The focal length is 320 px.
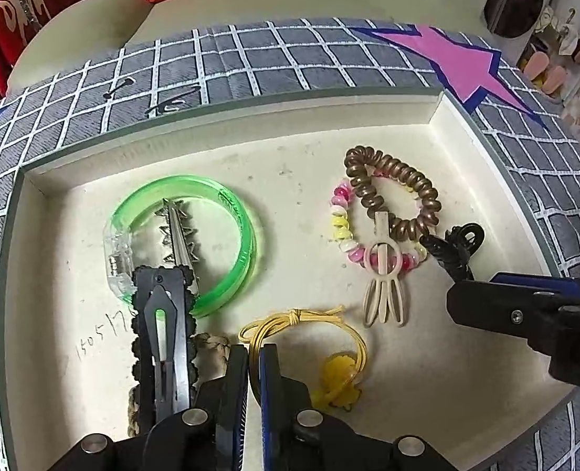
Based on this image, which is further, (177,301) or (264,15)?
(264,15)

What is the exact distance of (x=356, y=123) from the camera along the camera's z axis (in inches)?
8.19

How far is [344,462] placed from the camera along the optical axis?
56mm

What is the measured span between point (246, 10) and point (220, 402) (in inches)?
25.68

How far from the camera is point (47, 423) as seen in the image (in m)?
0.105

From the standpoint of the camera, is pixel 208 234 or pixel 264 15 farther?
pixel 264 15

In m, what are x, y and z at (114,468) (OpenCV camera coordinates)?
(-0.039, 0.052, 0.051)

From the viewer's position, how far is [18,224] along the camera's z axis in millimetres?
134

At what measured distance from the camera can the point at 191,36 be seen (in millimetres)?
274

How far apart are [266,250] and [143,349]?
0.249ft

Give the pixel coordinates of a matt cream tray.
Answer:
(436, 374)

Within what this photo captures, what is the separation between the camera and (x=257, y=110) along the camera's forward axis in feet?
0.587

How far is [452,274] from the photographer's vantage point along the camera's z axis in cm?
15.6

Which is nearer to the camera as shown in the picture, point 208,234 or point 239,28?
point 208,234

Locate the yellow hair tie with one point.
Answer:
(335,364)

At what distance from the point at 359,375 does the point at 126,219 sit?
0.139 meters

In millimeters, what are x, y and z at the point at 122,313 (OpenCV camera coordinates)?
(-82, 37, 139)

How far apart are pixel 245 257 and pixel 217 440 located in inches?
3.65

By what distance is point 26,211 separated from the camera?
14.3 centimetres
